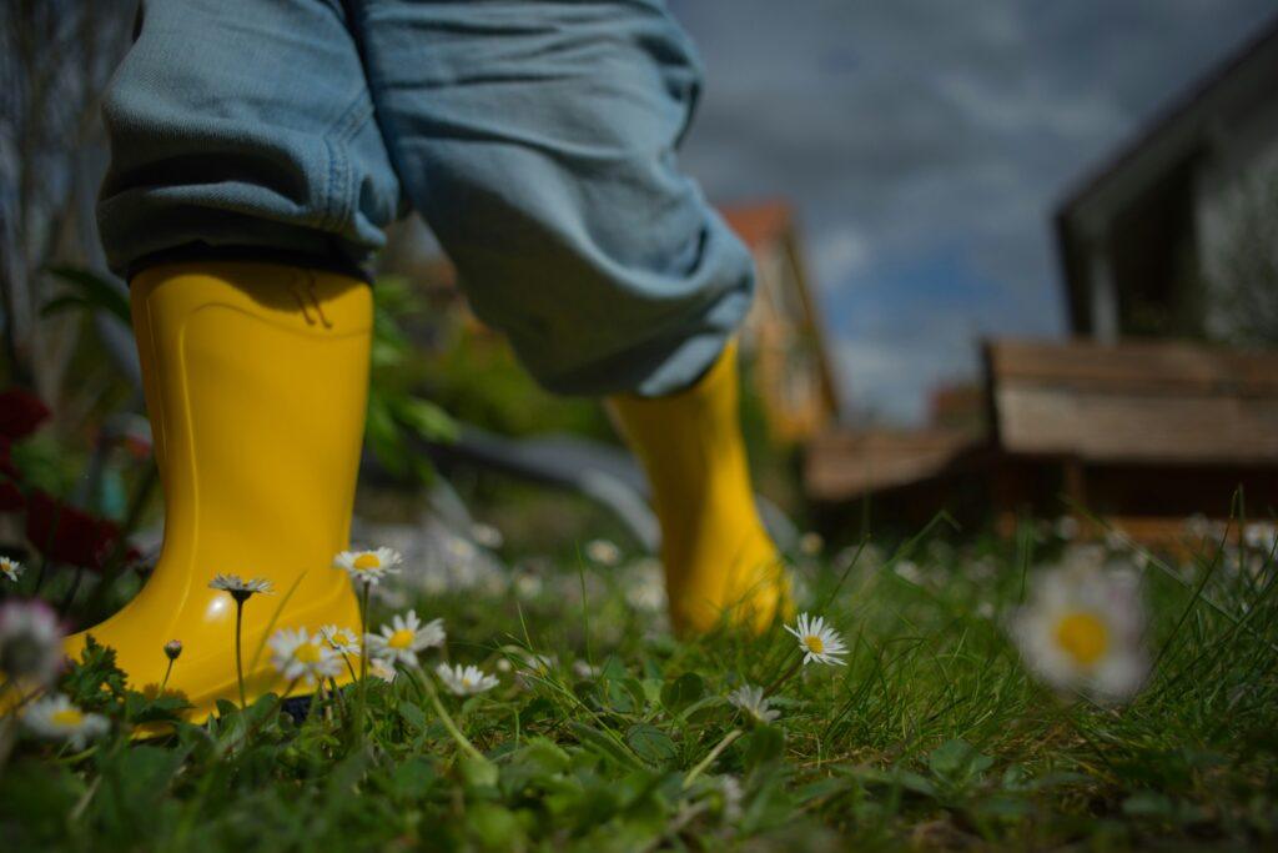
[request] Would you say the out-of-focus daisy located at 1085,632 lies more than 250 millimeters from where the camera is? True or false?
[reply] false
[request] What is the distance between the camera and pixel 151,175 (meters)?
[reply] Close to 0.269 meters.
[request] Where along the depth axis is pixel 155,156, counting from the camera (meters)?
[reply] Roughly 0.264 meters from the viewpoint.
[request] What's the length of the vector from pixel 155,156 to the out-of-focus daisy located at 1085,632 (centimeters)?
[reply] Looks like 19.7 centimeters.
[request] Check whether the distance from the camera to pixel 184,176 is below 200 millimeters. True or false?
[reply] false
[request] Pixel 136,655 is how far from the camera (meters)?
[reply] The depth is 0.248 meters.
